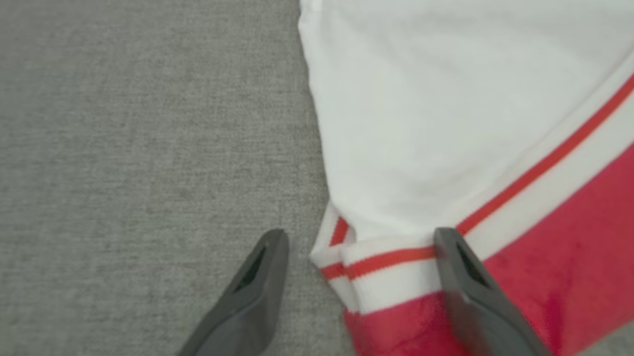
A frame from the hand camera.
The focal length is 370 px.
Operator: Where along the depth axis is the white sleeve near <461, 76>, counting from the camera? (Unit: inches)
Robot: 4.5 inches
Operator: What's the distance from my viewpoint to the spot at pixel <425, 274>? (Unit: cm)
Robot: 8.8 centimeters
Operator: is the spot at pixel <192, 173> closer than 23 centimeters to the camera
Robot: yes
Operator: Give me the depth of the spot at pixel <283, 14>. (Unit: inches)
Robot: 6.1 inches
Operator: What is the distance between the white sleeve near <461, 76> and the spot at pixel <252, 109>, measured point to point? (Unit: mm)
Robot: 68 millimeters
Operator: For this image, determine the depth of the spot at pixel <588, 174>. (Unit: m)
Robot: 0.092 meters
